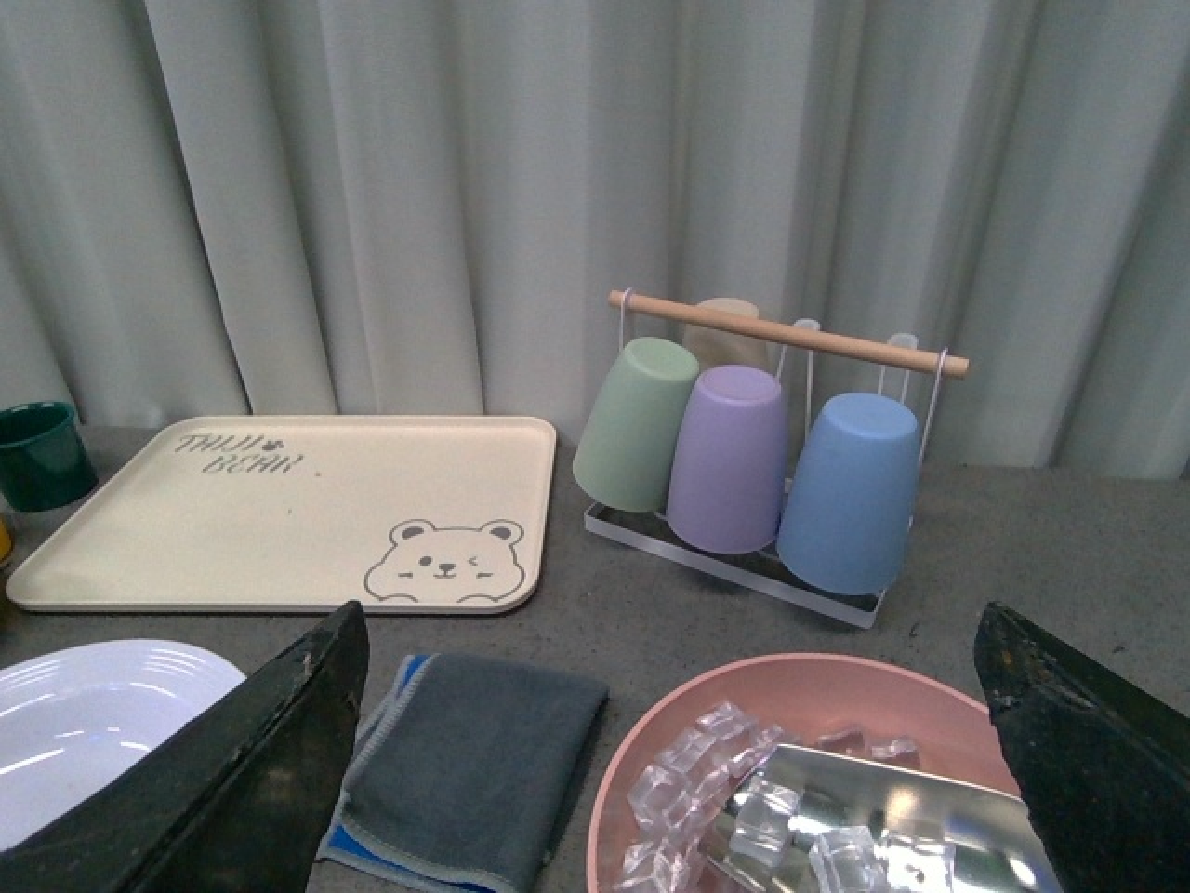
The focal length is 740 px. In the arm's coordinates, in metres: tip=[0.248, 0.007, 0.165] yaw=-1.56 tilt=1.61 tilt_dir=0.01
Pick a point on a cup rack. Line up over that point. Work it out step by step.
Cup rack: pixel (804, 337)
Spot straight below the gripper: below the picture
Offset right in the picture ≈ 0.132 m
Offset up in the picture ≈ 0.412 m
Picture right, in the arm's axes = (cos(yaw), sin(yaw)) = (cos(-1.56), sin(-1.56)) = (0.011, -1.000)
Picture up, in the arm's axes = (-sin(yaw), cos(yaw)) = (1.000, 0.011)
Move = offset right × picture right + offset up × picture up = 0.132 × (0.011, -1.000) + 0.412 × (1.000, 0.011) = (0.413, -0.127) m
New position = tip + move = (0.248, 0.007) + (0.413, -0.127) = (0.661, -0.120) m
Length of the move = √(0.413² + (-0.127)²) = 0.432 m
Already lined up (within 0.02 m)? 0.432 ≥ 0.02, so no
